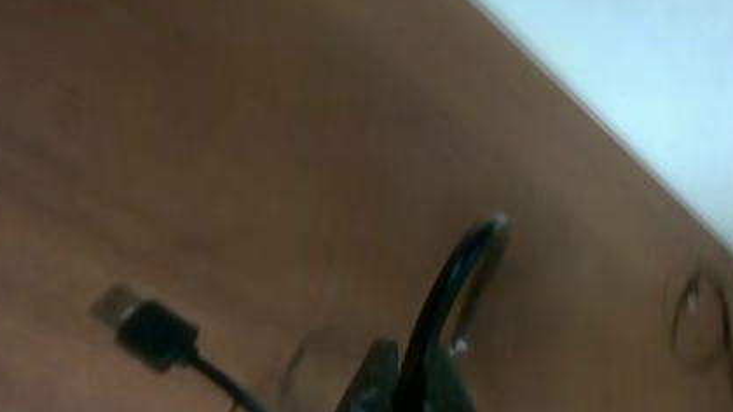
What's the 3D distance the black USB plug at (142,325) to point (611,18)? Round it. Write numbers in words.
Answer: Fifty-two centimetres.
How far away does point (589,240) sit from the point where this was shot? Round it. Write numbers in words.
Answer: Sixty-five centimetres.
From this vantage point, how far off is the black USB plug at (142,325)? Round it. Write numbers in words.
Answer: Thirty-eight centimetres.
Which is nearer in depth, point (503,0) or point (27,407)?
Answer: Point (27,407).
